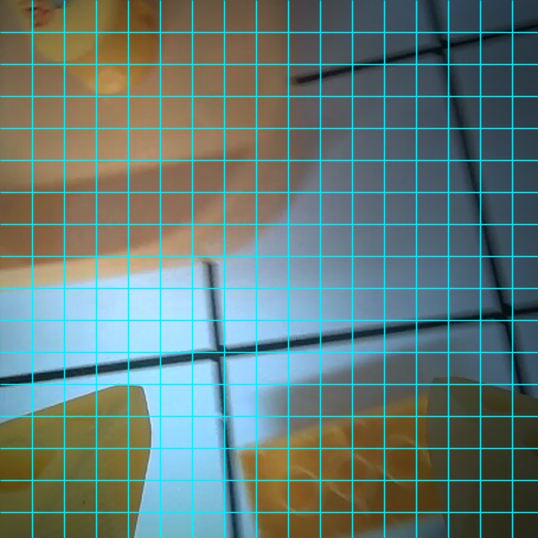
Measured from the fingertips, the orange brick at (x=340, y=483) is 0.082 meters away.
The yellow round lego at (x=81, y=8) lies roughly 0.175 meters from the fingertips.
